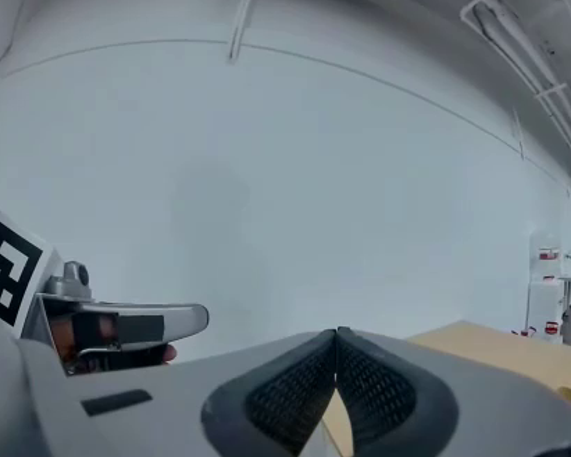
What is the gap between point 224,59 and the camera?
75.7cm

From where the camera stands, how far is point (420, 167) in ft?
2.854

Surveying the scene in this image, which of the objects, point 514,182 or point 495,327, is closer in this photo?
point 495,327

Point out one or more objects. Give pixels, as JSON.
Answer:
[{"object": "table", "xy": [549, 371]}]

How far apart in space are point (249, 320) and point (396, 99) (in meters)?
1.224

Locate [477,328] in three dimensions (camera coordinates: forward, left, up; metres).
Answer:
(0.705, -0.913, -0.524)

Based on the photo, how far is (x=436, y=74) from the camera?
96.1 cm

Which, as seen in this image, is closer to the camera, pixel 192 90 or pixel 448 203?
pixel 192 90

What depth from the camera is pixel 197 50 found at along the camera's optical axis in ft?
2.431

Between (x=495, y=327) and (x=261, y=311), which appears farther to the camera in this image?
(x=495, y=327)

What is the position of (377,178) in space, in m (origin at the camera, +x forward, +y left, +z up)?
(0.828, -0.388, 0.219)

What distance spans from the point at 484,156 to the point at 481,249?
668 millimetres

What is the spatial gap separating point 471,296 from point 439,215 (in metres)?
0.551

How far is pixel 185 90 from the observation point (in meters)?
0.731

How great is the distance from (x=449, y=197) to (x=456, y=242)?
250 mm

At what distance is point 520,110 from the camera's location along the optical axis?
116.2cm

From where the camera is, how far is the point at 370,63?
86.5cm

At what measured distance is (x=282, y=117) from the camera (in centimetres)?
78.2
